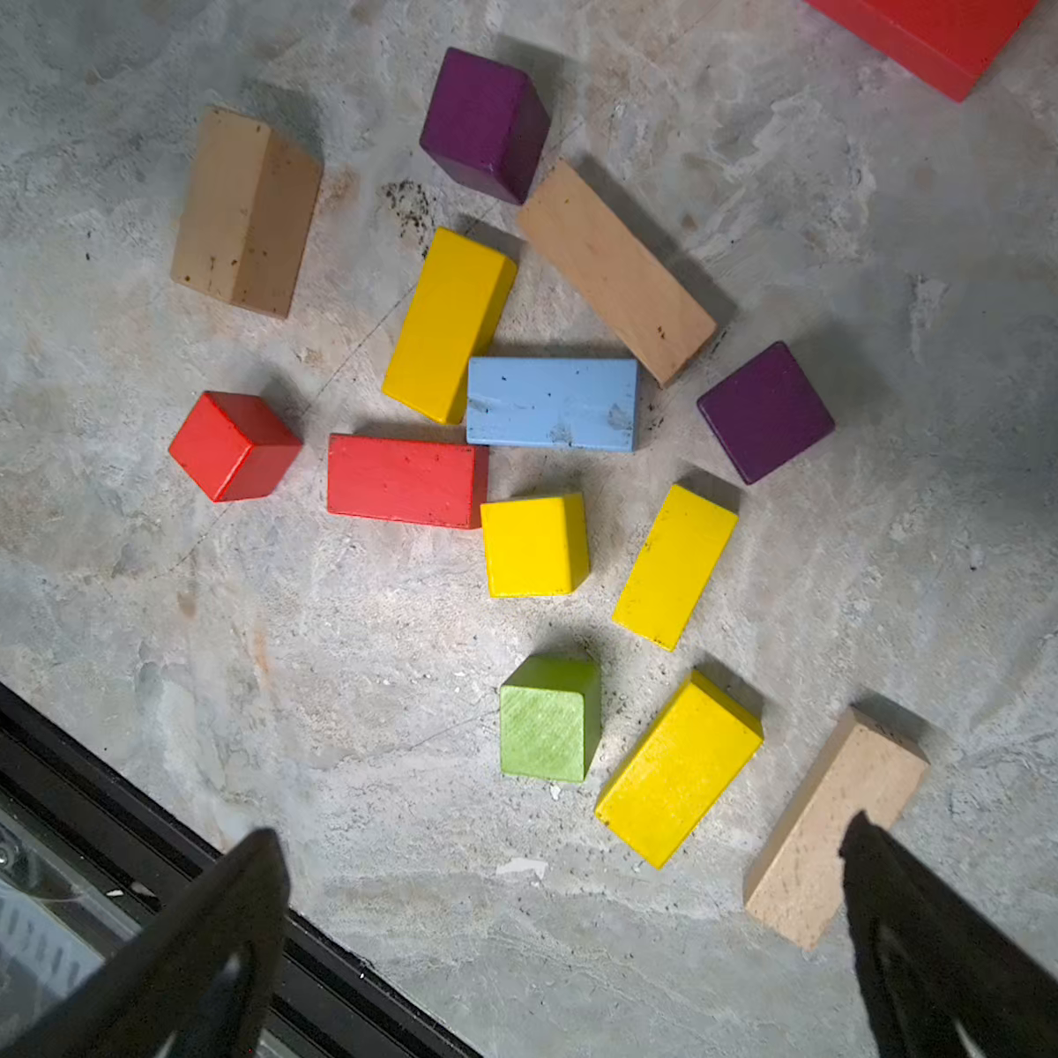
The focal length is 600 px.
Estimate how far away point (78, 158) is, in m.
0.26
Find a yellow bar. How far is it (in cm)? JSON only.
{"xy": [449, 324], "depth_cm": 21.4}
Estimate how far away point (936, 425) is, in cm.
19.1
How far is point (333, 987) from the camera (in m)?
0.27
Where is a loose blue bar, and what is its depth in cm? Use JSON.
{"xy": [550, 404], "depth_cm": 20.6}
